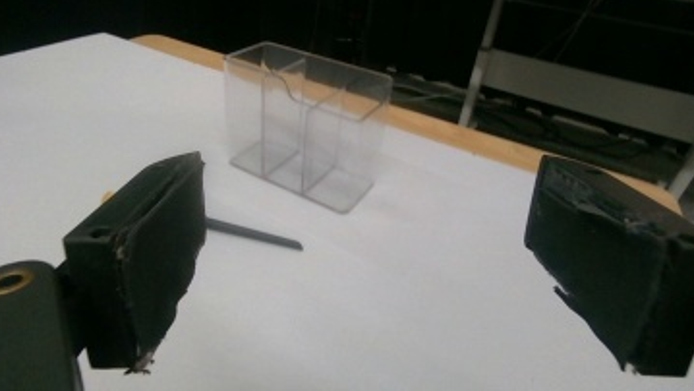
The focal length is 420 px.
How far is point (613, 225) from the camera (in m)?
0.069
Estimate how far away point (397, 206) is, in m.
0.357
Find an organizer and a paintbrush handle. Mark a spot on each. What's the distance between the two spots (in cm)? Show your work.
Organizer: pixel (308, 126), depth ≈ 31.6 cm
Paintbrush handle: pixel (258, 235), depth ≈ 31.0 cm
Offset across the image ≈ 8.8 cm
Depth offset = 31.6 − 31.0 = 0.6 cm
Total distance = √(offset across the image² + depth offset²) = √(8.8² + 0.6²) = 8.8 cm
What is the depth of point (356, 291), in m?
0.277
